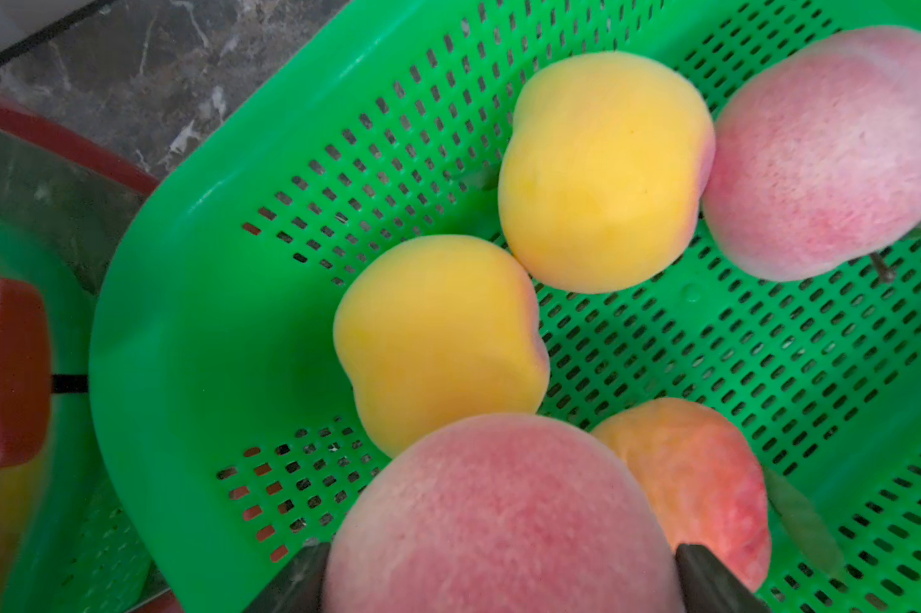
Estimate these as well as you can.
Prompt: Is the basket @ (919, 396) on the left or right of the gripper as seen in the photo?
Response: Right

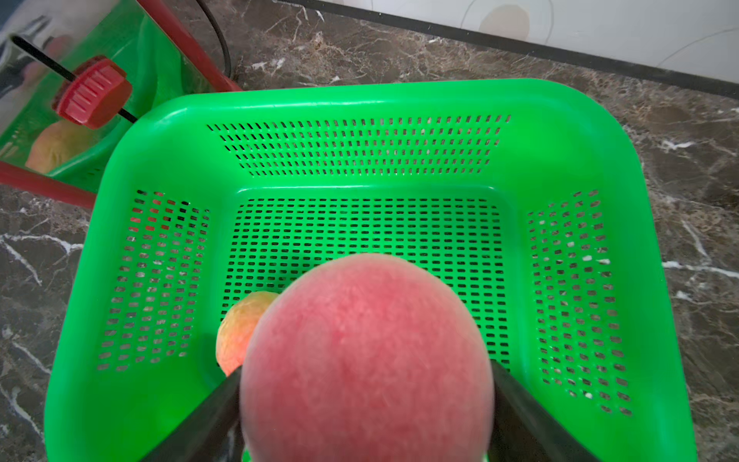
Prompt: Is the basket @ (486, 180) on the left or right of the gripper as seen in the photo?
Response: Right

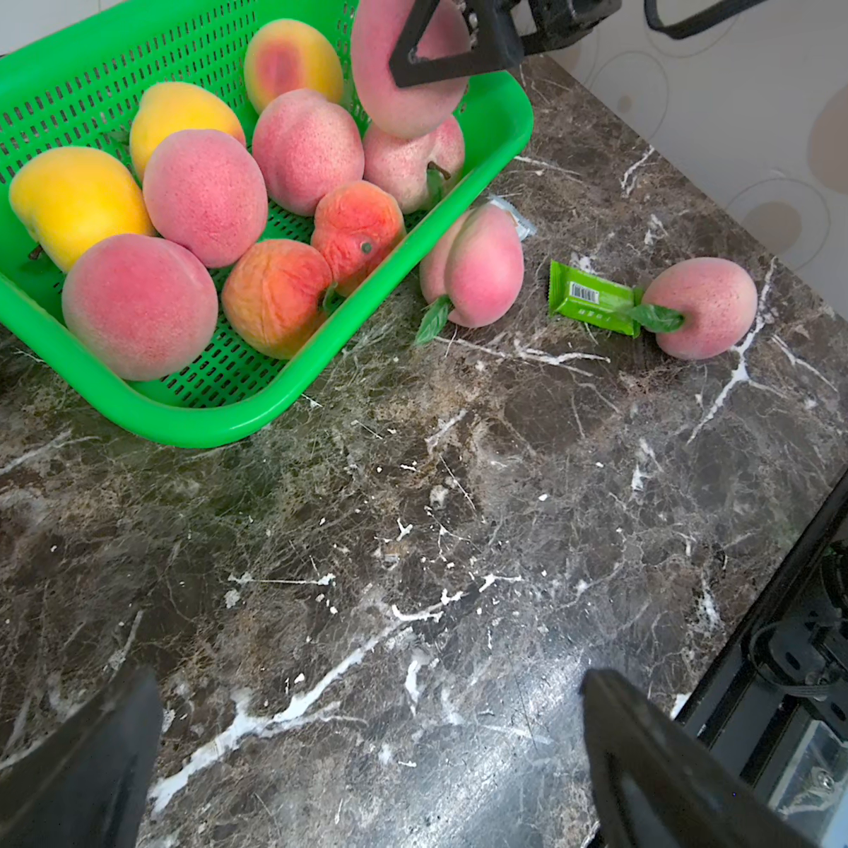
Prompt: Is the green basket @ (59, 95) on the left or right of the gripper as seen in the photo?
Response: Left

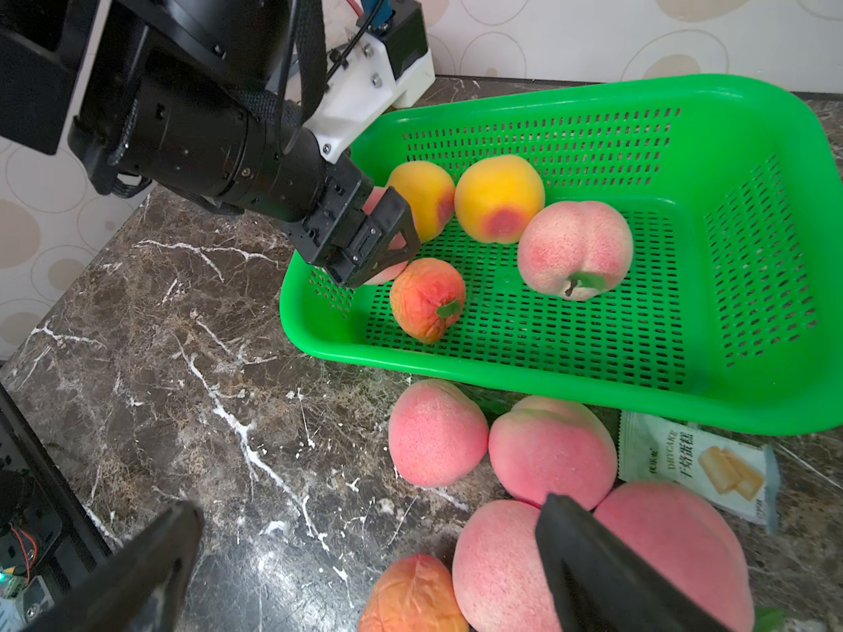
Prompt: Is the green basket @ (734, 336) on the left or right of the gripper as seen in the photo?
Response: Right

